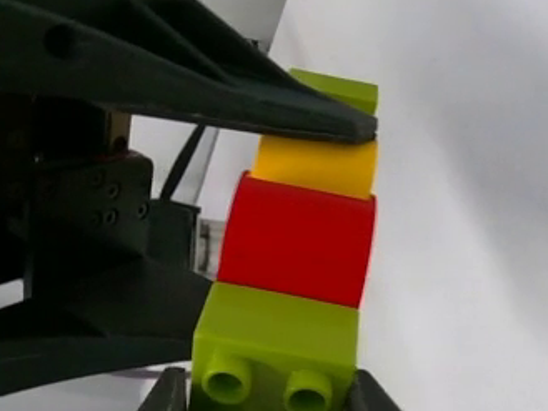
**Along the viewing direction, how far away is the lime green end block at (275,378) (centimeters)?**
12.5 cm.

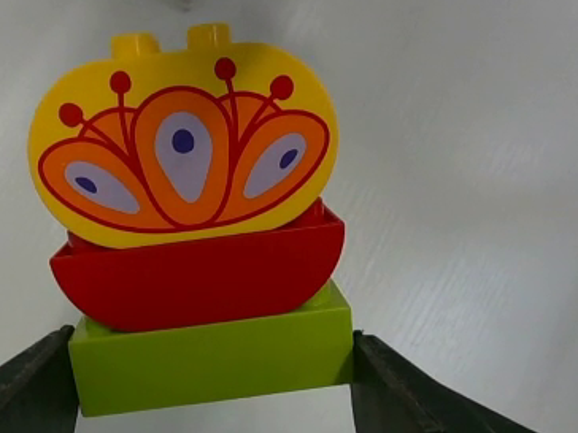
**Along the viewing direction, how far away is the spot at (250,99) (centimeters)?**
12.2 cm.

